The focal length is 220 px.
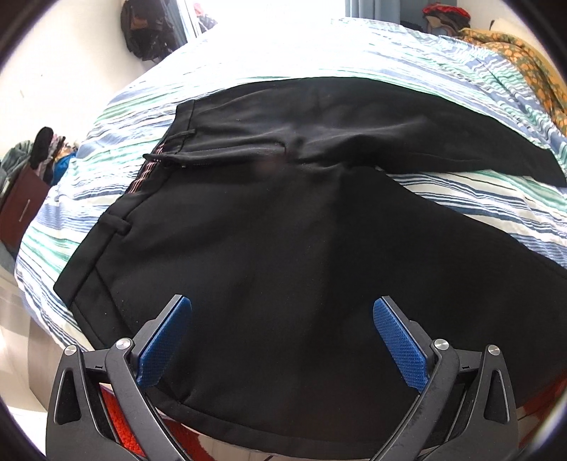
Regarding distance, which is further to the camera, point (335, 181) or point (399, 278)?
point (335, 181)

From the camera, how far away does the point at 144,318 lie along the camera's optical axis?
0.454ft

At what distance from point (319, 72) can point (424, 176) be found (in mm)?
267

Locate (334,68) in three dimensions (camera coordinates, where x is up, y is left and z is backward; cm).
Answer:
(30.4, -9.8, -30.8)

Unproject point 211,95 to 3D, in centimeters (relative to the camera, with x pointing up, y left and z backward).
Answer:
(22.6, 11.3, -28.9)

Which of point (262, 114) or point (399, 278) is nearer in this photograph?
point (399, 278)

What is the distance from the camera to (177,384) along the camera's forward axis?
0.376ft

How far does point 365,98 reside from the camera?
24.6 centimetres

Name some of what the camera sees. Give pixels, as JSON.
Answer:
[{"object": "striped bedsheet", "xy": [478, 199]}, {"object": "orange patterned bedding", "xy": [525, 71]}]

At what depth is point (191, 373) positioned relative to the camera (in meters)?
0.119

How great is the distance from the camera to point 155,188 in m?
0.199

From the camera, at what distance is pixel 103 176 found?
24.0cm

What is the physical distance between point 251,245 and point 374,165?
0.440 ft

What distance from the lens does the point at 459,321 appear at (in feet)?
0.362

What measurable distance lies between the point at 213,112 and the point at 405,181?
10.03 inches

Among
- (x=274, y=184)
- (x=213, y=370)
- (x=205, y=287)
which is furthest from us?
(x=274, y=184)

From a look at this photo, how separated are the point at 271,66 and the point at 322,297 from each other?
420 mm

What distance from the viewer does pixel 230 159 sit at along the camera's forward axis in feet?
0.639
